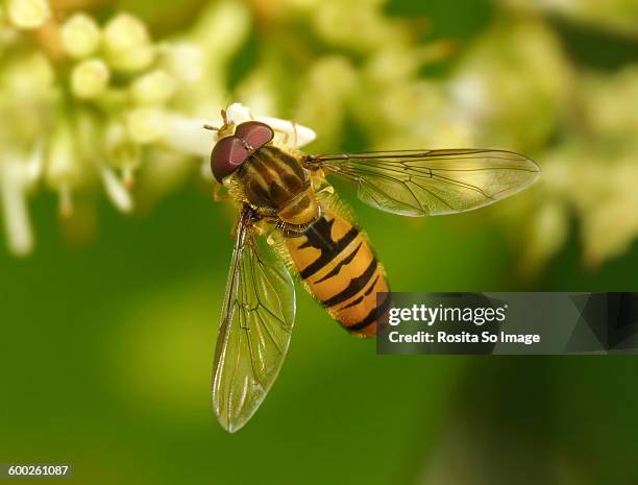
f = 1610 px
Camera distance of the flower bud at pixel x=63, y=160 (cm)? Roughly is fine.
7 centimeters
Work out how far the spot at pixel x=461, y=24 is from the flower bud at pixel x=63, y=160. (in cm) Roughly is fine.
2 centimeters
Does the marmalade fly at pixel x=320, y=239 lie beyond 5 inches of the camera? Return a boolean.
false
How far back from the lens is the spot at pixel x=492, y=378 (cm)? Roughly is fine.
8 centimeters
